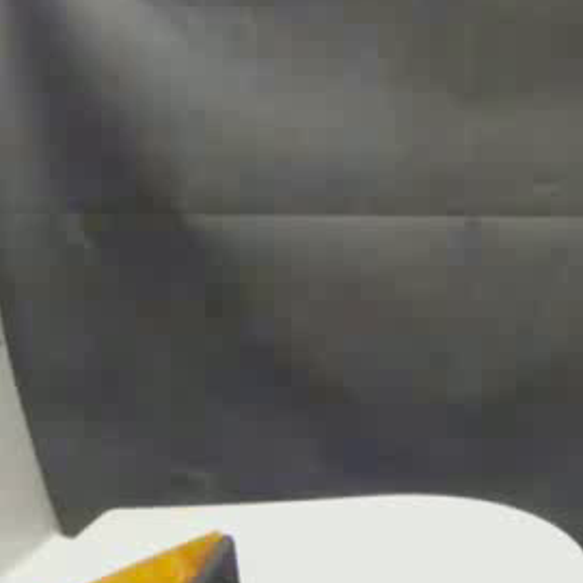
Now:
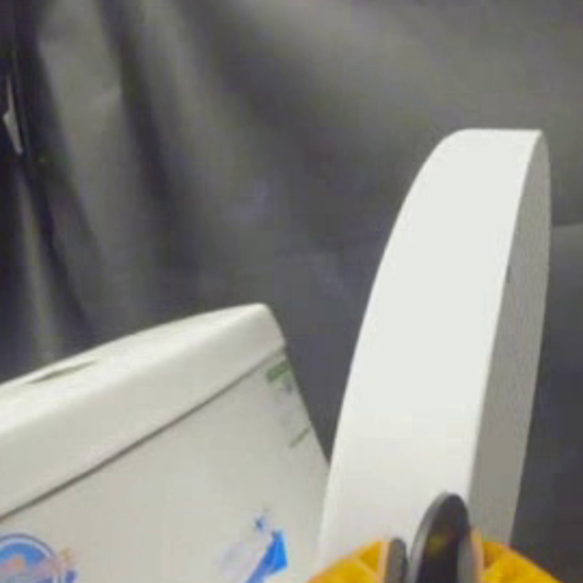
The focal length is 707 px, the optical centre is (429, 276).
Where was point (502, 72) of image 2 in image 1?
[247, 76]
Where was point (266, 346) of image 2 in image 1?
out of view
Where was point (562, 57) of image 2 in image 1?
[301, 69]
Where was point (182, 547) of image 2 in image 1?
out of view
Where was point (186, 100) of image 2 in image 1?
out of view
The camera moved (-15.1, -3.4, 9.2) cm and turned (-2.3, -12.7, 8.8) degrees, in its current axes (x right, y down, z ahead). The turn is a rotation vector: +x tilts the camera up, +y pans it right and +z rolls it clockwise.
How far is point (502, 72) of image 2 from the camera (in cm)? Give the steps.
Match in image 1: (247, 76)
Lens distortion: too large to triangulate
Depth ~ 66.5 cm
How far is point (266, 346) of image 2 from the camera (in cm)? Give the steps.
Match in image 1: out of view, so can't triangulate
Depth ~ 46.5 cm
